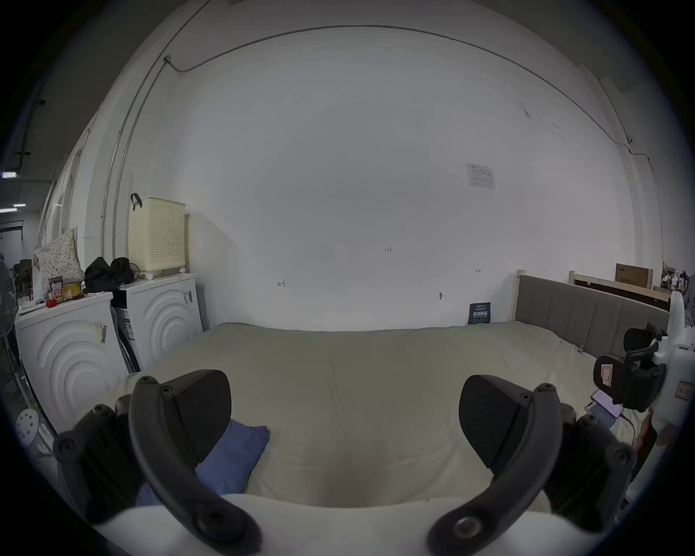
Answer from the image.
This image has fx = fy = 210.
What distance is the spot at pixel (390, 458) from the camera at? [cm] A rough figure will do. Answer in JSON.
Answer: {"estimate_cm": 33}
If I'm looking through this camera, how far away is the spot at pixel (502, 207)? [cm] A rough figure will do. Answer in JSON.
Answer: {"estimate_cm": 108}
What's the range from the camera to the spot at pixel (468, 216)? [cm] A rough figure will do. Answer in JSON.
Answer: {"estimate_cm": 111}
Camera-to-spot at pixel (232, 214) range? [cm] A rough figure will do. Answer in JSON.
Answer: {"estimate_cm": 117}
